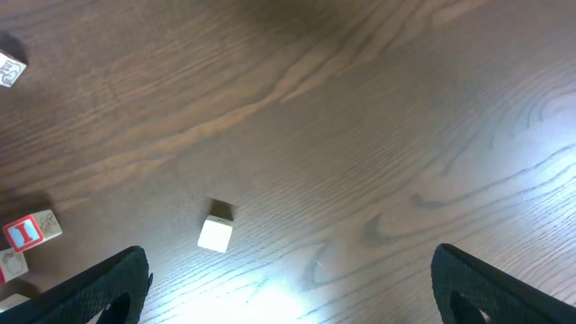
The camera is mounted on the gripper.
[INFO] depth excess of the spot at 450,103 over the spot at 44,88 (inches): 2.4
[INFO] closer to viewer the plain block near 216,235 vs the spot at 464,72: plain block near 216,235
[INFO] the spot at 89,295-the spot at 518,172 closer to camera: spot at 89,295
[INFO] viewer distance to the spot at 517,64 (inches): 15.6
